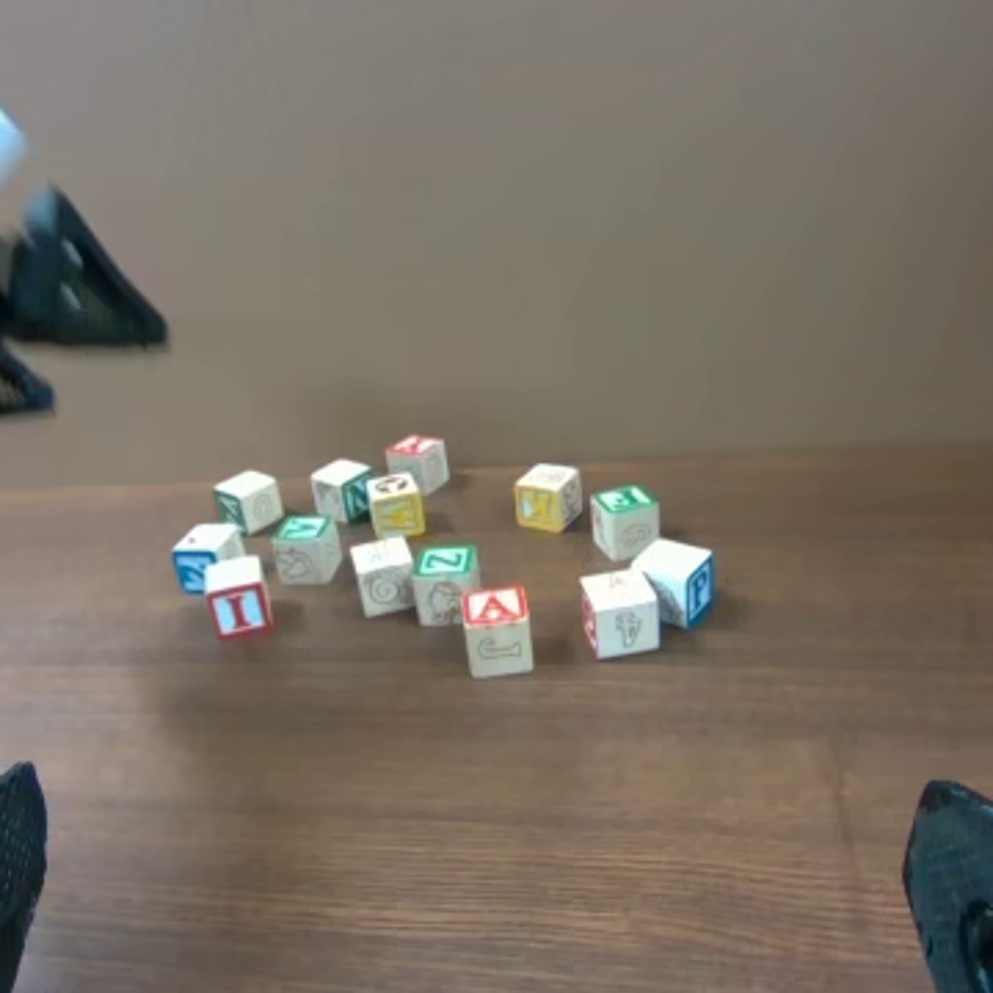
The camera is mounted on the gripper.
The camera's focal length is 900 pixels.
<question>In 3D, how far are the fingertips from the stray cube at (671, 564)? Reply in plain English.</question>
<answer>It's 35.7 centimetres.</answer>
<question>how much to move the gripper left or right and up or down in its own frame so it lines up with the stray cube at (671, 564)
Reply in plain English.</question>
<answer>Move the gripper 9.3 centimetres right and 14.2 centimetres down.</answer>
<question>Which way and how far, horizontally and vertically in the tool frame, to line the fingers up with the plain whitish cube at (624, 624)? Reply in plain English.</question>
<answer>Move 6.7 centimetres right and 15.6 centimetres down.</answer>
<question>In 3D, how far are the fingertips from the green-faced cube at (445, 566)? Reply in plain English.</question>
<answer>It's 36.7 centimetres.</answer>
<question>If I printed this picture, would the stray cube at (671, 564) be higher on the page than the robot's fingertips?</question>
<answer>Yes.</answer>
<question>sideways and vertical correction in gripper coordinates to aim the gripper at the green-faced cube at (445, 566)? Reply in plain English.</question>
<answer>It's 1.8 centimetres left and 15.4 centimetres down.</answer>
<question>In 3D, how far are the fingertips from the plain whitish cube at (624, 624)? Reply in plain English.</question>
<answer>It's 33.0 centimetres.</answer>
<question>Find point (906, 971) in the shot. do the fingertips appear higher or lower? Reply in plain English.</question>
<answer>The fingertips are higher in the shot.</answer>
